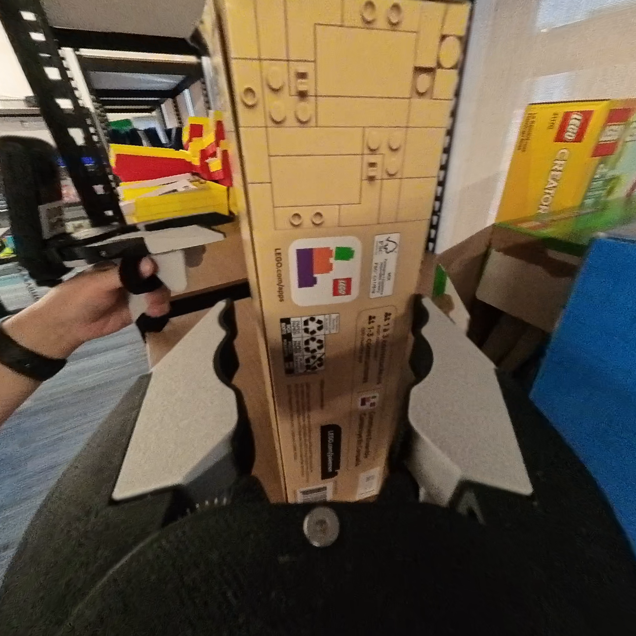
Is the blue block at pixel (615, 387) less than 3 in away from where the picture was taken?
no

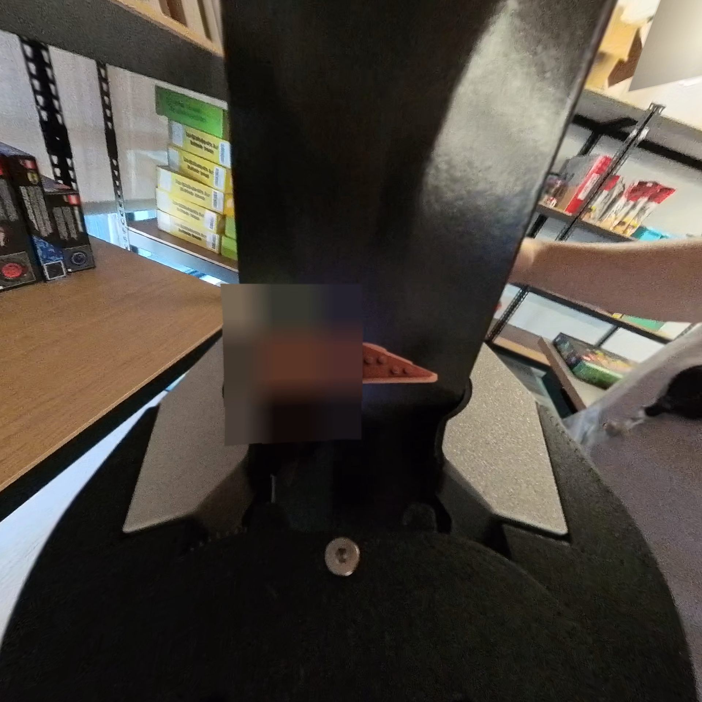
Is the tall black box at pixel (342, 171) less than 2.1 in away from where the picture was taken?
no

